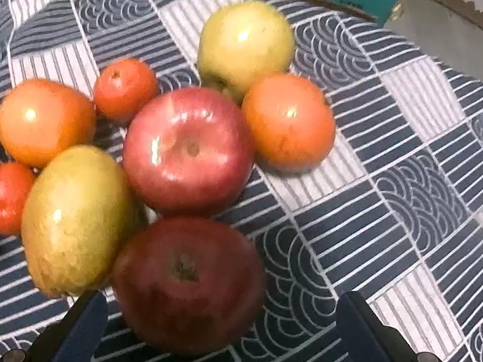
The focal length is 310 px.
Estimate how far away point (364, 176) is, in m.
0.209
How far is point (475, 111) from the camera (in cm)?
22.2
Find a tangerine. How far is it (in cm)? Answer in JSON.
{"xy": [289, 118], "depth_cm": 16.3}
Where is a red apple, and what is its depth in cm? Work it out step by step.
Location: (188, 147)
Opposite edges: (123, 150), (253, 152)
Apparent size = √((253 - 123)² + (152 - 150)²) = 130 px
True size ≈ 6.7 cm
Distance = focal length · true size / apparent size = 310 · 6.7 / 130 = 16.0 cm
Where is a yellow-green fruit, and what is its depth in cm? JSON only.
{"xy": [247, 38], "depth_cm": 17.7}
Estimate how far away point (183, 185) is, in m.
0.146
